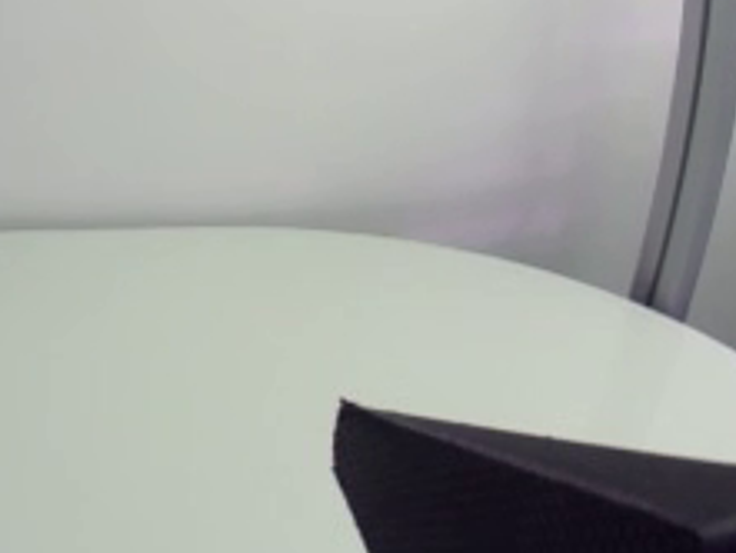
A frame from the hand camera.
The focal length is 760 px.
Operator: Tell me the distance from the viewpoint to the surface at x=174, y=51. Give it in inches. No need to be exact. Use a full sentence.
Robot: The camera sees the surface at x=174, y=51 at a depth of 28 in.
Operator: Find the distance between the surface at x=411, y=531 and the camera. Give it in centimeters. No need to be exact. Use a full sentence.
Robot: In this image, the depth of the surface at x=411, y=531 is roughly 9 cm.
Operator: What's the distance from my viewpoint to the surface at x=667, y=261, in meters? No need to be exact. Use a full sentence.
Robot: The surface at x=667, y=261 has a depth from the camera of 0.73 m.
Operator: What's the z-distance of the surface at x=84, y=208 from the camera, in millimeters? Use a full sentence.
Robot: The distance from the camera to the surface at x=84, y=208 is 752 mm.
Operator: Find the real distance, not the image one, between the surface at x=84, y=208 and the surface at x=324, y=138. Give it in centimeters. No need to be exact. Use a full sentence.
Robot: The segment joining the surface at x=84, y=208 and the surface at x=324, y=138 has a length of 27 cm.
